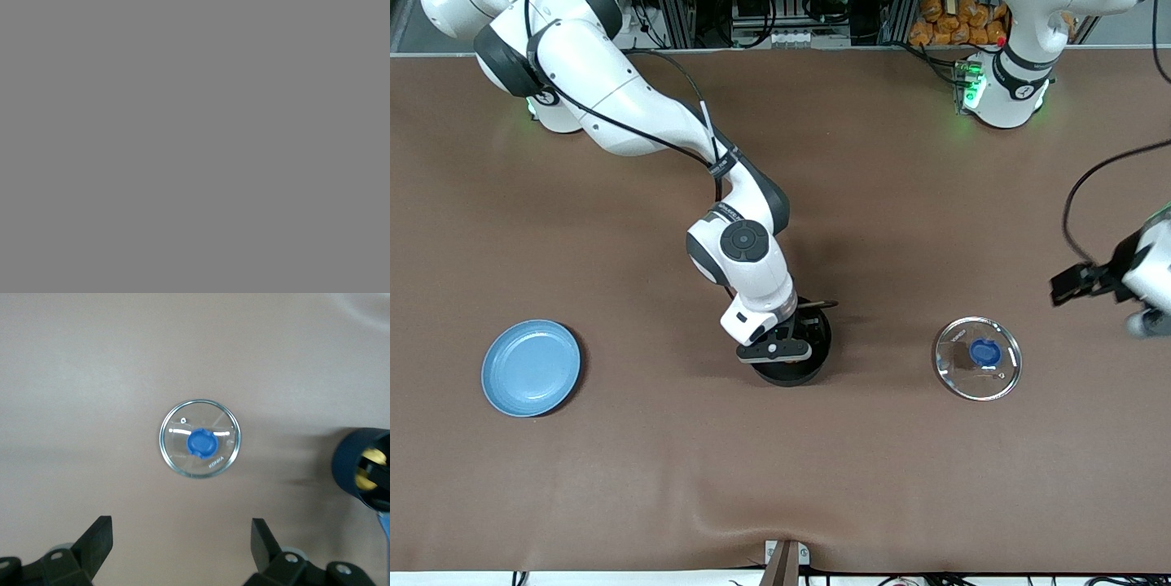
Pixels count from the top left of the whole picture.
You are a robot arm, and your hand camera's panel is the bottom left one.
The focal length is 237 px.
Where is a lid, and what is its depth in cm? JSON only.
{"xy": [199, 439], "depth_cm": 45.3}
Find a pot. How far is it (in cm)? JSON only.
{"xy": [356, 470], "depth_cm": 49.3}
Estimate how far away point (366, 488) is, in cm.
50.2
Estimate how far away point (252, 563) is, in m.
0.57
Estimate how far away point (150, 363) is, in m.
0.48
